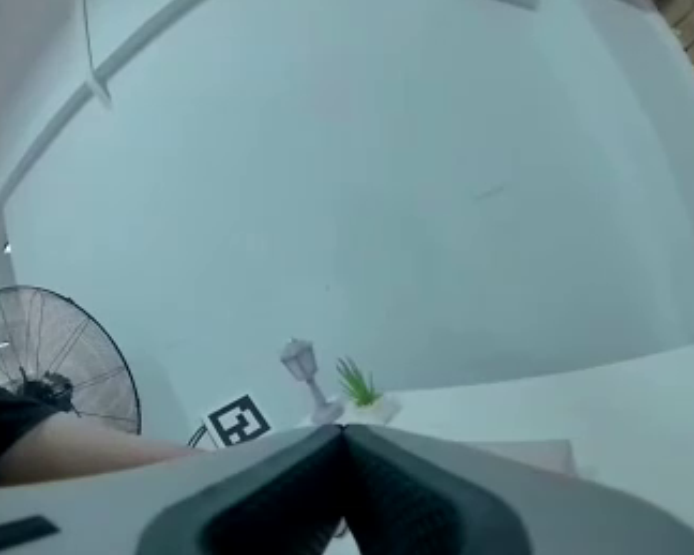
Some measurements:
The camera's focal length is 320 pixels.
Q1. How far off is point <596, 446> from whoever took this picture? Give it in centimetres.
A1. 26 centimeters

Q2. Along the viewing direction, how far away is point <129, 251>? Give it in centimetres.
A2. 98 centimeters

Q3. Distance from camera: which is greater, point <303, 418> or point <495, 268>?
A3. Point <303, 418>

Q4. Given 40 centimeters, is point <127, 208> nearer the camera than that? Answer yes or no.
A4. No

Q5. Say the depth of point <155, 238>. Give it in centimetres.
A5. 95 centimeters

